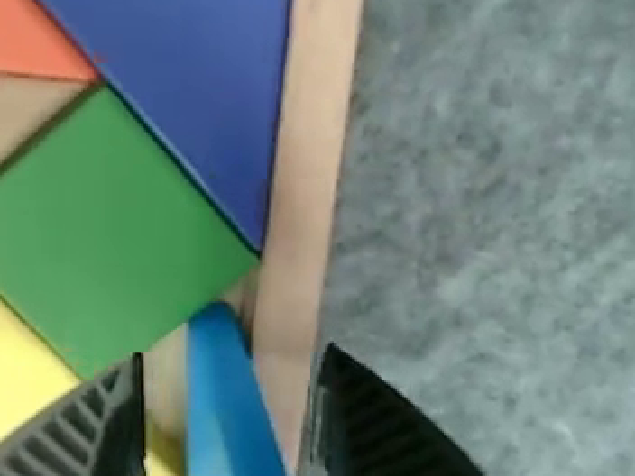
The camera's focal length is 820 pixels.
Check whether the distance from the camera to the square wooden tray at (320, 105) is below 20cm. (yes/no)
yes
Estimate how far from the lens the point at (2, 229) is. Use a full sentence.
The camera is separated from the point at (2, 229) by 11.4cm.
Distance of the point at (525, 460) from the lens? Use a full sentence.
From where the picture was taken, the point at (525, 460) is about 14.5cm away.
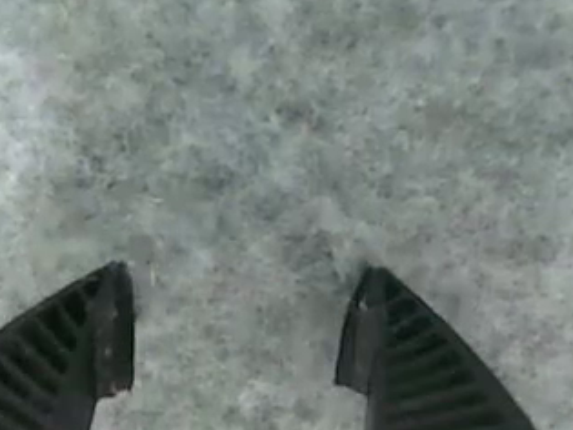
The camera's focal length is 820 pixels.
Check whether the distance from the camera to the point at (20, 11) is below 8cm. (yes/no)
no
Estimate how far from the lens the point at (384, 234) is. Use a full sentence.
The camera is separated from the point at (384, 234) by 12.7cm.
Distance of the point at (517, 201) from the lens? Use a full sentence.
From where the picture was taken, the point at (517, 201) is about 12.7cm away.
